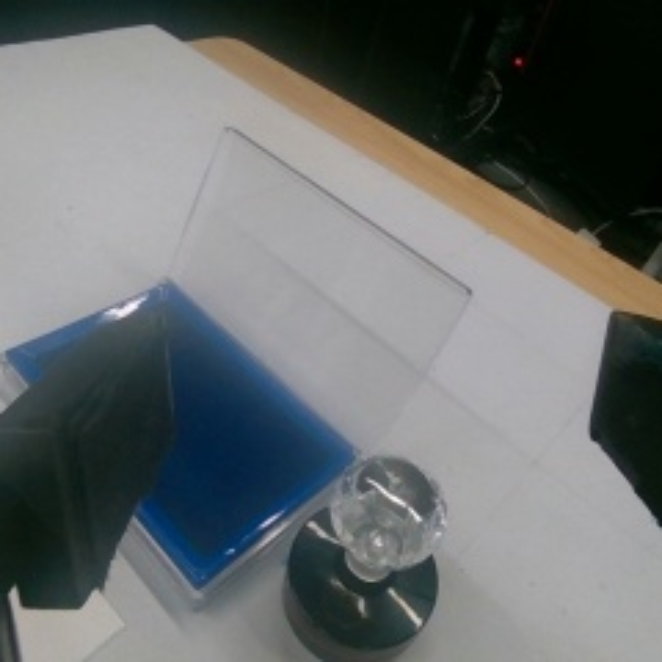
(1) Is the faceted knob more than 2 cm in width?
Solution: yes
